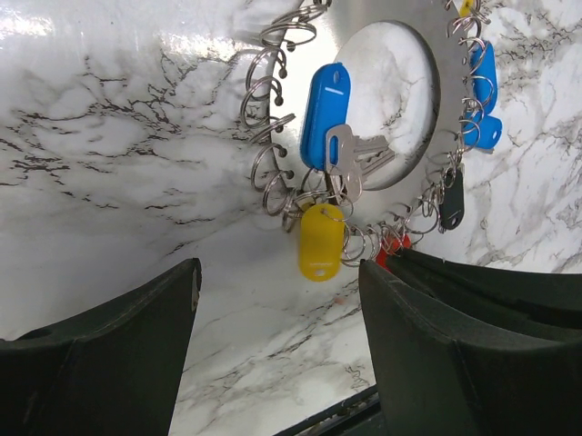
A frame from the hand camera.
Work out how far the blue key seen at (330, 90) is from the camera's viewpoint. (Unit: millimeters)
162mm
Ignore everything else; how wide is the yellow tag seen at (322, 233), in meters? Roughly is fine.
0.02m
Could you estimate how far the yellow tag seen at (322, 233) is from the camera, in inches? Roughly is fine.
7in
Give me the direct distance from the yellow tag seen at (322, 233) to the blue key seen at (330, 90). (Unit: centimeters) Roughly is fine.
7cm
